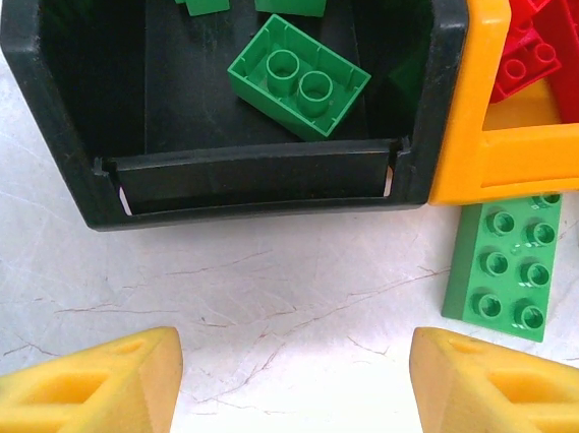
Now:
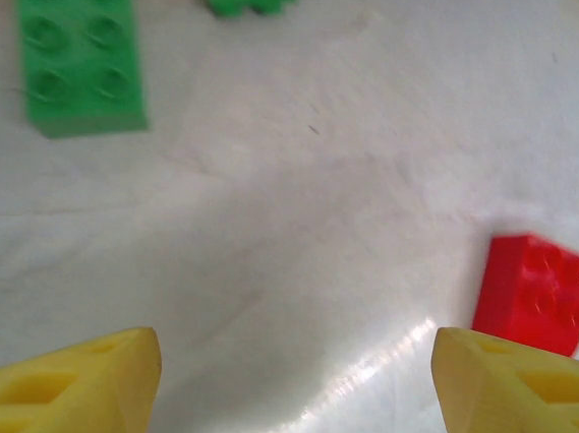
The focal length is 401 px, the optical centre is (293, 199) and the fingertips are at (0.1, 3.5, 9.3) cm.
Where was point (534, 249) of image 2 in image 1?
out of view
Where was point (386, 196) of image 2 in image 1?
out of view
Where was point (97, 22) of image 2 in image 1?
[533, 266]
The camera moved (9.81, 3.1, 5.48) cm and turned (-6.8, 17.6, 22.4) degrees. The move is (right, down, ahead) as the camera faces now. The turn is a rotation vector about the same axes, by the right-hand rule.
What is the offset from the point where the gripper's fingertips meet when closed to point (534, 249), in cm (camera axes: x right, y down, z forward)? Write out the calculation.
Same point in image 1: out of view, so can't triangulate
Depth ~ 14.6 cm
Right of the camera = (x - centre x) * depth / focal length = (534 - 293) * 14.6 / 401 = 8.8 cm
Down from the camera = (y - centre y) * depth / focal length = (249 - 199) * 14.6 / 401 = 1.8 cm
From the fingertips = (right, down, depth) - fingertips = (8.8, 1.8, 14.6) - (0.1, 3.5, 9.3) = (8.7, -1.7, 5.3) cm
If I closed now, would that point be between the fingertips? no
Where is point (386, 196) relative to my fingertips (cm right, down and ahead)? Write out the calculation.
Same point in image 1: out of view, so can't triangulate
Depth ~ 15.3 cm
Right of the camera = (x - centre x) * depth / focal length = (386 - 293) * 15.3 / 401 = 3.5 cm
Down from the camera = (y - centre y) * depth / focal length = (196 - 199) * 15.3 / 401 = -0.1 cm
From the fingertips = (right, down, depth) - fingertips = (3.5, -0.1, 15.3) - (0.1, 3.5, 9.3) = (3.4, -3.6, 6.0) cm
If I closed now, would that point be between the fingertips? no
